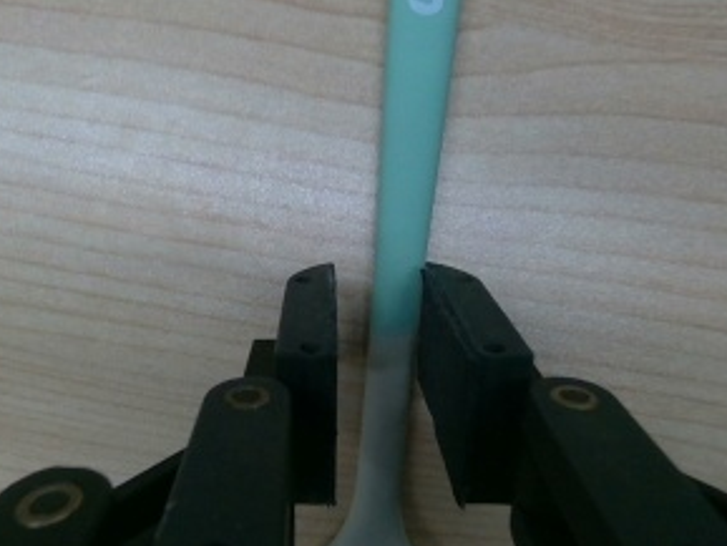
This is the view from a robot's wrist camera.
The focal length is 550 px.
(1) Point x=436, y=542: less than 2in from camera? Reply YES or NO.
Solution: NO
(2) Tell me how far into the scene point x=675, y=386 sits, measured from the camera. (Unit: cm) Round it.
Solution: 12cm
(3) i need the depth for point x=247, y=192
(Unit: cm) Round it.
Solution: 12cm
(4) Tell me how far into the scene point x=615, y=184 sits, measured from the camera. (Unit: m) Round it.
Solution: 0.12m
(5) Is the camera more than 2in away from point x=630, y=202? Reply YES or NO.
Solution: YES
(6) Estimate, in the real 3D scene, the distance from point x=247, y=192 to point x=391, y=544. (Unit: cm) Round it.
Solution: 7cm
